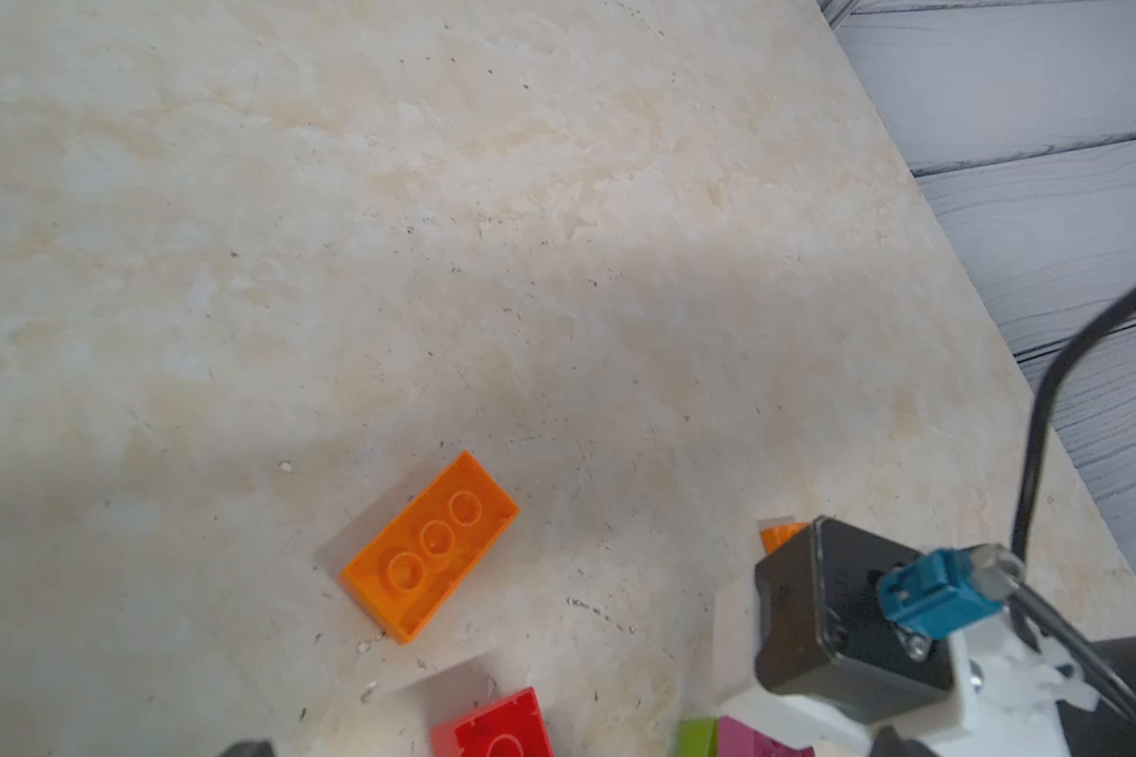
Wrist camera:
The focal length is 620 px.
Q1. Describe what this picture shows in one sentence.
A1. Several colourful plastic toy bricks lie on a mottled cream surface, with a black boxy device with a blue connector and a dark cable at the lower right.

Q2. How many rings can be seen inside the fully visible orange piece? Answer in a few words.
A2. Three rings.

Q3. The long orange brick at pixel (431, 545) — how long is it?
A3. 6.3 cm or so.

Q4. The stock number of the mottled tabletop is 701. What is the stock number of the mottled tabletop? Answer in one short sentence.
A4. The tabletop's stock number is 701.

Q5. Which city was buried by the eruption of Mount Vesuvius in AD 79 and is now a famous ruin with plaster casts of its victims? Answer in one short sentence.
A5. The city was Pompeii.

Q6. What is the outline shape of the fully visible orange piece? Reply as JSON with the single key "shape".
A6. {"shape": "rectangle"}

